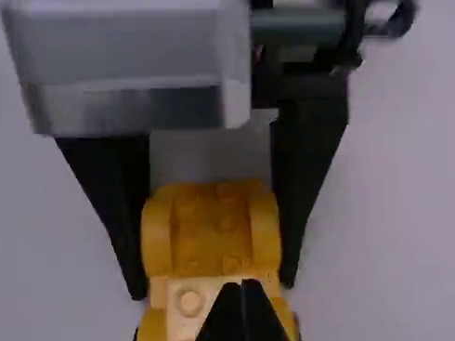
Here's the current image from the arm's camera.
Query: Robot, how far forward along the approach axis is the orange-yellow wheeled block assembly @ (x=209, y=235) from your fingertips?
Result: approx. 0.052 meters
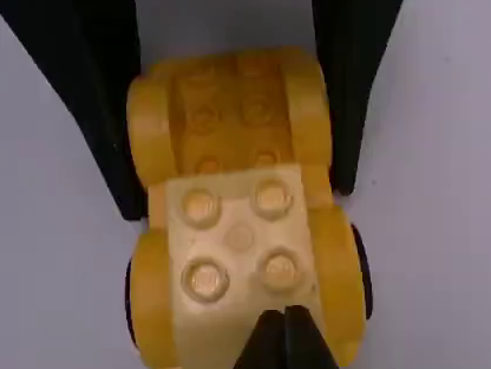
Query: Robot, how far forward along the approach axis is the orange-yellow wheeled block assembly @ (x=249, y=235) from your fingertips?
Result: approx. 0.019 meters
